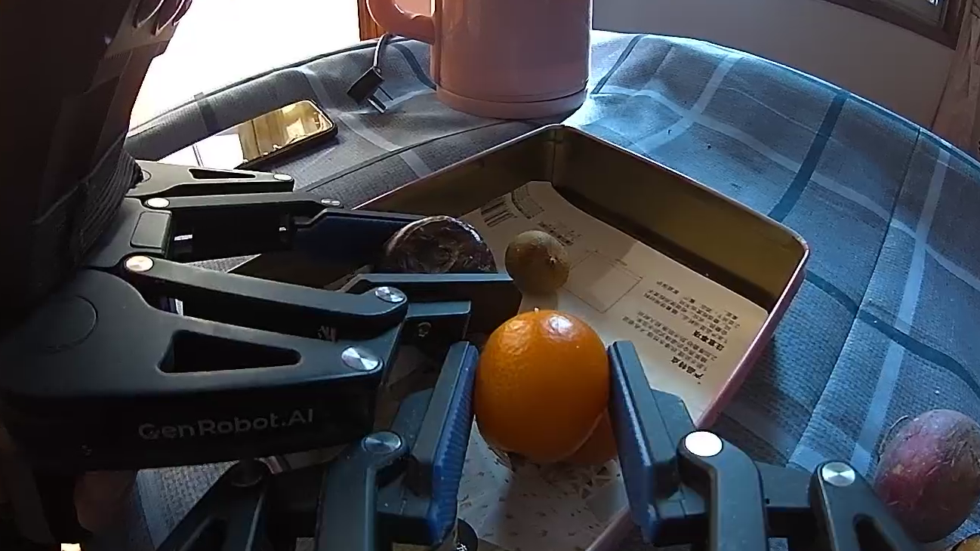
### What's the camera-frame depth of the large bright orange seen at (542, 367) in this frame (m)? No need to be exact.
around 0.10 metres

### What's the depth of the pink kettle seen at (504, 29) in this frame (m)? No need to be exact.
around 0.33 metres

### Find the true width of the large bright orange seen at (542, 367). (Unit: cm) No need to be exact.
around 3 centimetres

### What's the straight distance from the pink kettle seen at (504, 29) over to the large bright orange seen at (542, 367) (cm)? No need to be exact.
around 30 centimetres

